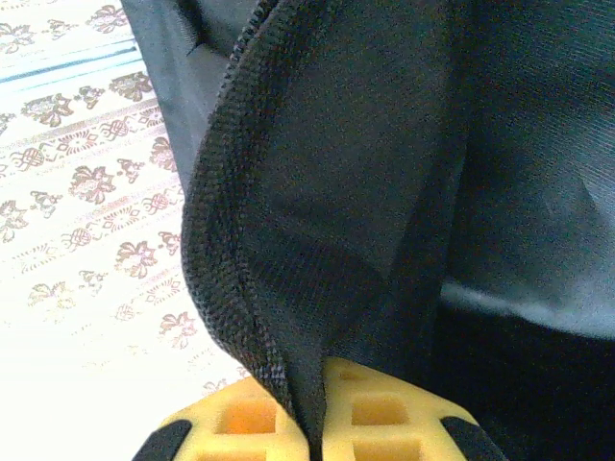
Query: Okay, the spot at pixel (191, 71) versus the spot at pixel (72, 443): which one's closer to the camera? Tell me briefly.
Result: The spot at pixel (191, 71), it seems.
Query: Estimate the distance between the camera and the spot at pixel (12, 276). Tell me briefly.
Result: I'd say 0.551 m.
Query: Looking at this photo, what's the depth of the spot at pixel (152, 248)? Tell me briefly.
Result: I'd say 0.647 m.
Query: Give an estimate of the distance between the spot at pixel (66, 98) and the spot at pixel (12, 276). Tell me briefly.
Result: Around 0.295 m.
